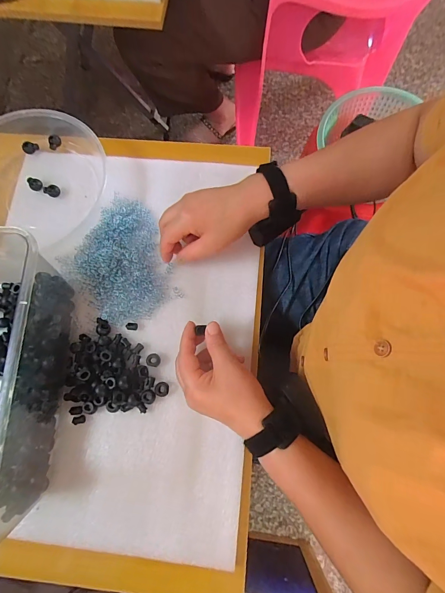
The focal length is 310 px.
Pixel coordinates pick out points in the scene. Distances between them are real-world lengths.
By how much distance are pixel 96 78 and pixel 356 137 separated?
40.59 inches

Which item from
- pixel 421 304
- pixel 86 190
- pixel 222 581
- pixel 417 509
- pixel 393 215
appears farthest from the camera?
pixel 86 190

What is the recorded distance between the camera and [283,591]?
0.578 m

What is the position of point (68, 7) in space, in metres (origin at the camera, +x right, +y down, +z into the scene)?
(-0.270, -0.506, 0.546)

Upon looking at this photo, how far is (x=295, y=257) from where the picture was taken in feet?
1.551

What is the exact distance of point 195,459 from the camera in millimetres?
379

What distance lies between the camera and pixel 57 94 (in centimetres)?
101.5

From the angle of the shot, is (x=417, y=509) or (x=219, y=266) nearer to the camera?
(x=417, y=509)

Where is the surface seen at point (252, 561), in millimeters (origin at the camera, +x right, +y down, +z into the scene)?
(62, 553, 650)

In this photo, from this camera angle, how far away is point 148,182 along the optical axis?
0.471 metres

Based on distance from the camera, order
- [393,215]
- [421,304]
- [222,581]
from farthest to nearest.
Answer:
[222,581] → [393,215] → [421,304]

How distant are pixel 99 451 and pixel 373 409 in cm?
32.4

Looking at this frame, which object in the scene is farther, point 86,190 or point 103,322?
point 86,190

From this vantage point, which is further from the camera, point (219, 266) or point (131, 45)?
point (131, 45)

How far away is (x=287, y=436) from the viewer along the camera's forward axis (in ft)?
1.055

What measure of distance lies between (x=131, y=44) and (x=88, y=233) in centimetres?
45.0

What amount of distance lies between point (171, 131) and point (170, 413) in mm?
944

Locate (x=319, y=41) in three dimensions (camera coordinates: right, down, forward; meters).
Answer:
(0.210, -0.553, 0.676)

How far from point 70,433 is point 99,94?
1.102 m

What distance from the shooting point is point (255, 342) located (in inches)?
16.10

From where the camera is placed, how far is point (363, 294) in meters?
0.247

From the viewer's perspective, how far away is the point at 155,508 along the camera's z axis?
0.363 m

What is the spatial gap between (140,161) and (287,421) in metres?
0.414
